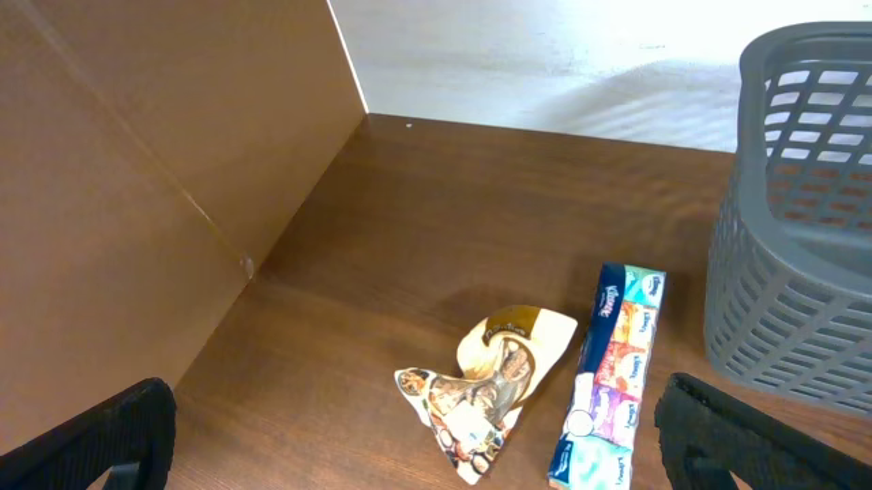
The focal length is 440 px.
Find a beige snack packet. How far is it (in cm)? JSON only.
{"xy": [468, 407], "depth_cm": 49.2}
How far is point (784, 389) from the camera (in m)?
0.44
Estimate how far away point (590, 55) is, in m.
0.66
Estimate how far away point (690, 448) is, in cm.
8.5
